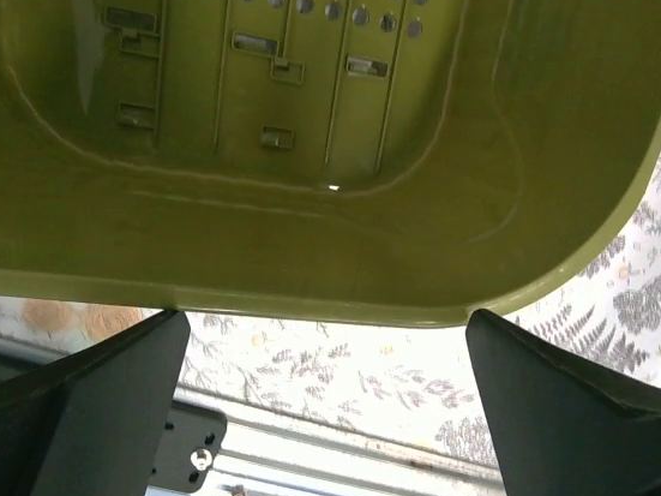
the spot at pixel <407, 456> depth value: 0.380 m
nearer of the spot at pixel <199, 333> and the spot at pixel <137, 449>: The spot at pixel <137, 449>
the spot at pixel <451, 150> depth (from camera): 0.242 m
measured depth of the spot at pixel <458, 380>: 0.367 m
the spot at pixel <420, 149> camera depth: 0.259 m
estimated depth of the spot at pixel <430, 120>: 0.257 m
